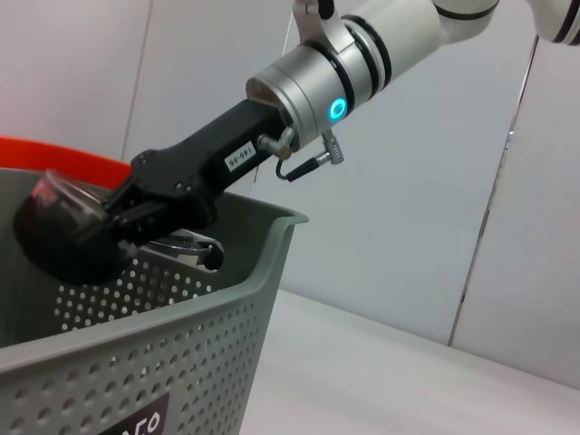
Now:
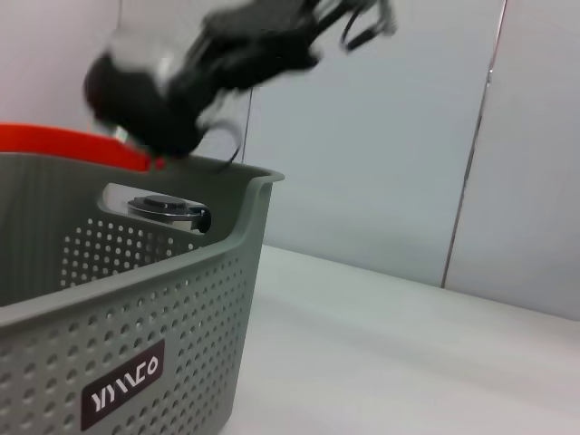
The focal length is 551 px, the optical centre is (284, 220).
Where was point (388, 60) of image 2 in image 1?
[408, 108]
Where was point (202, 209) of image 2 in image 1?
[210, 244]
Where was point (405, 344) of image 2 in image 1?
[413, 406]
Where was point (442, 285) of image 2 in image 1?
[449, 343]
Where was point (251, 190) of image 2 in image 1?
[275, 232]
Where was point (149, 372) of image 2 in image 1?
[150, 429]
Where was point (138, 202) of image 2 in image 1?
hidden
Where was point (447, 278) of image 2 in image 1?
[455, 336]
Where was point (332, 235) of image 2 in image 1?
[337, 280]
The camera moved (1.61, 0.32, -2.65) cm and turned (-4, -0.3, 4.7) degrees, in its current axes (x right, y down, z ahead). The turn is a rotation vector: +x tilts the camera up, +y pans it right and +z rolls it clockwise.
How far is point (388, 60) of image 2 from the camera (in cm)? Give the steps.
Same point in image 1: (408, 108)
Lens distortion: small
Without the rotation = (408, 108) rotated by (4, 0.3, -4.7) degrees = (402, 57)
Shift in x = 402 − 388 = 14 px
Pixels from centre = 402 − 284 = 118 px
Depth = (focal length × move right − pixels from centre × move ahead) ÷ shift = (551 × 1.61 − 118 × (-2.65)) ÷ 14 = (887.11 − (-312.7)) ÷ 14 = 1199.81 ÷ 14 = 85.7 cm
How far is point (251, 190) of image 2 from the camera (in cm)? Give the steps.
Same point in image 1: (275, 232)
Lens distortion: small
Without the rotation = (275, 232) rotated by (4, 0.3, -4.7) degrees = (277, 194)
Shift in x = 277 − 251 = 26 px
Pixels from centre = 277 − 284 = -7 px
Depth = (focal length × move right − pixels from centre × move ahead) ÷ shift = (551 × 1.61 − (-7) × (-2.65)) ÷ 26 = (887.11 − 18.55) ÷ 26 = 868.56 ÷ 26 = 33.4 cm
